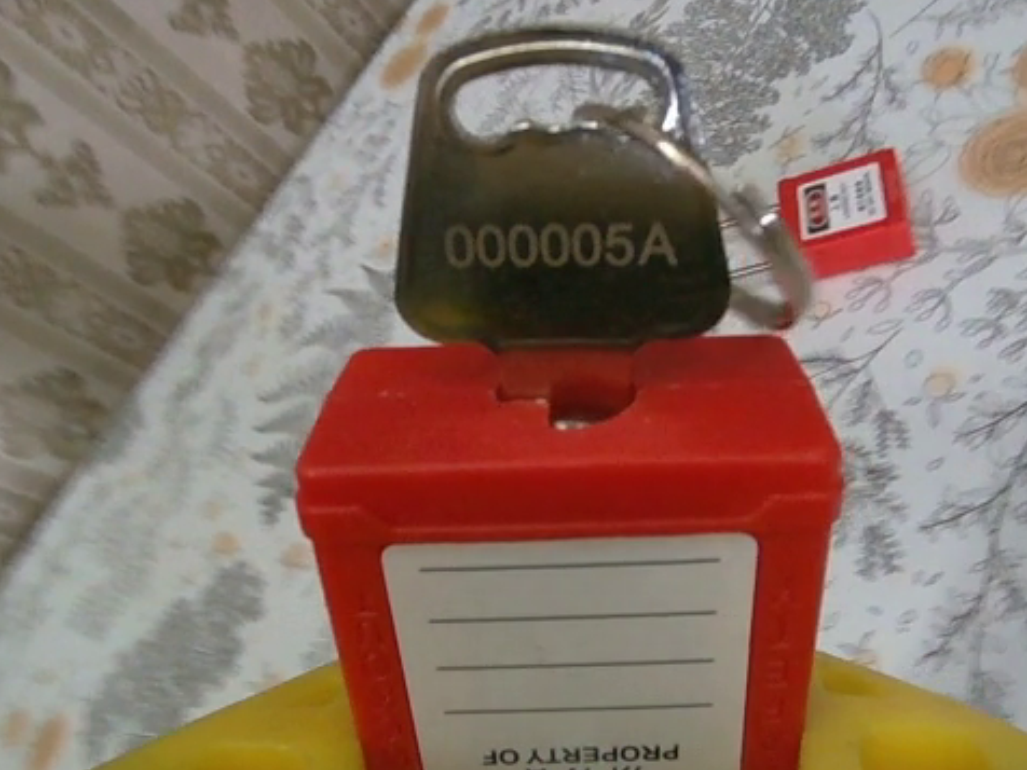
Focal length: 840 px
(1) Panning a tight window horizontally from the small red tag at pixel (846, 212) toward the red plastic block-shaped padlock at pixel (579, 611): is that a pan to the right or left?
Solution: Left.
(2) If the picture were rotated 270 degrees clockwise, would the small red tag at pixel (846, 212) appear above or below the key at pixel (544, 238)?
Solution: Above.
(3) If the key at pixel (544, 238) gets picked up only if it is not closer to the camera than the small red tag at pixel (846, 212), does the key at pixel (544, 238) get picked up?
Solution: No.
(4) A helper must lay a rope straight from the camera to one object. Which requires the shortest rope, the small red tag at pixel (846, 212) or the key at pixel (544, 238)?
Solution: The key.
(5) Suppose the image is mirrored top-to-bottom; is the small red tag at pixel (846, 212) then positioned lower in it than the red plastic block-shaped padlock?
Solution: Yes.
